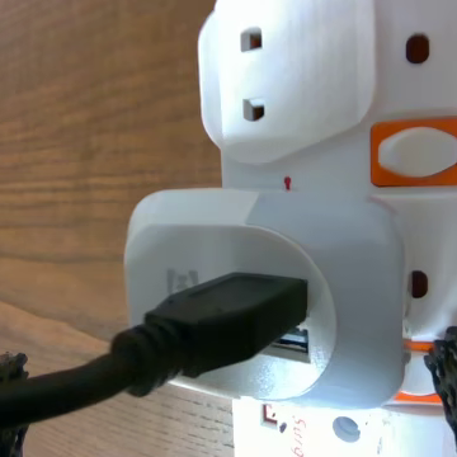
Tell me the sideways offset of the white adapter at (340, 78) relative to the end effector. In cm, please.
3 cm right
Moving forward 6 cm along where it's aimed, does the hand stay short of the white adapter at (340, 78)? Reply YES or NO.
NO
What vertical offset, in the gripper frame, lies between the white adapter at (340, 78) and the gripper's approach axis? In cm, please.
6 cm up
